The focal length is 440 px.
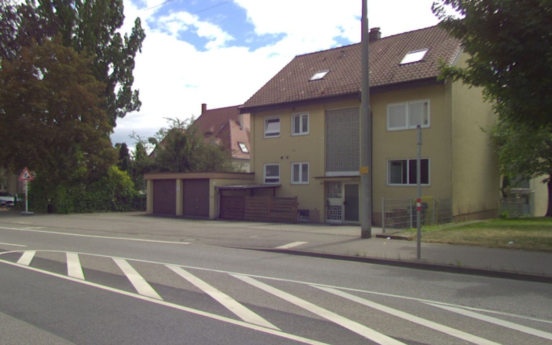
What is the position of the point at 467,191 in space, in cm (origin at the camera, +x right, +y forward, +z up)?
(931, 2280, -92)

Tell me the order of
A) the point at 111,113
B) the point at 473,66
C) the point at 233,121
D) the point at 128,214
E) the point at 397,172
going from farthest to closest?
the point at 233,121
the point at 111,113
the point at 128,214
the point at 397,172
the point at 473,66

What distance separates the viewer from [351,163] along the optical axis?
76.1 feet

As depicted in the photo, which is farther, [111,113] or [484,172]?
[111,113]

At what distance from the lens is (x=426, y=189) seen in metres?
21.5

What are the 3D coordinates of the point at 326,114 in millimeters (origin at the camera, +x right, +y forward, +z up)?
(2660, 24073, 3005)

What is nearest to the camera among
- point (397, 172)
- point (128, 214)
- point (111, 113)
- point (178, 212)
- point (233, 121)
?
point (397, 172)

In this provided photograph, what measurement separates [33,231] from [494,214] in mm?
25731

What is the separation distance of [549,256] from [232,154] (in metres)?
38.2

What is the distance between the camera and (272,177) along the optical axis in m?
26.0

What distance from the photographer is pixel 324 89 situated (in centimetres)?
2470

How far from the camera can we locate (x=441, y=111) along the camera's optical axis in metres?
21.2

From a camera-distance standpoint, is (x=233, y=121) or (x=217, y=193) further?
(x=233, y=121)

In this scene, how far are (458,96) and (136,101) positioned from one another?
122 feet

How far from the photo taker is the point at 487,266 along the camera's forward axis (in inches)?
398

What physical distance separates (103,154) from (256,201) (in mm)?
10634

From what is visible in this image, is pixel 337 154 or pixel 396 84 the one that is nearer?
pixel 396 84

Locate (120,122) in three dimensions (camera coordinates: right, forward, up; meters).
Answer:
(-18.47, 50.37, 5.73)

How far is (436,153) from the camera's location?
2123cm

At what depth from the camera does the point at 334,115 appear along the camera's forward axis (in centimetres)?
2380

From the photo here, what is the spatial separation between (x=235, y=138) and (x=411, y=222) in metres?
35.4

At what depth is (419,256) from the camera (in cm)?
1133

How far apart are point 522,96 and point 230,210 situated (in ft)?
49.9
